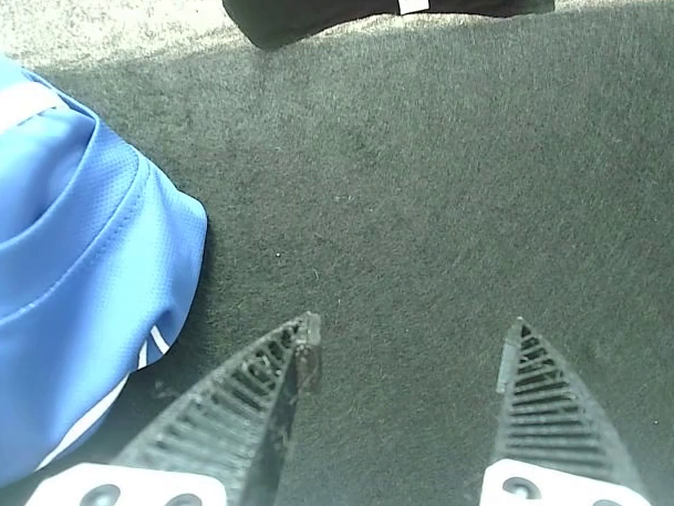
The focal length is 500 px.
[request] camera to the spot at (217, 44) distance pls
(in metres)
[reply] 0.23 metres
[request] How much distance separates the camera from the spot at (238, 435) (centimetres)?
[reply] 9 centimetres
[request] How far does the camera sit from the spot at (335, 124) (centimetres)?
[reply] 23 centimetres
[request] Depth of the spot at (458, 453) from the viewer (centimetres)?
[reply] 23 centimetres
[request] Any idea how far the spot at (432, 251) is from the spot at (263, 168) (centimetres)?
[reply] 9 centimetres
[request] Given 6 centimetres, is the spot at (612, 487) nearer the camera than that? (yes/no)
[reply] No
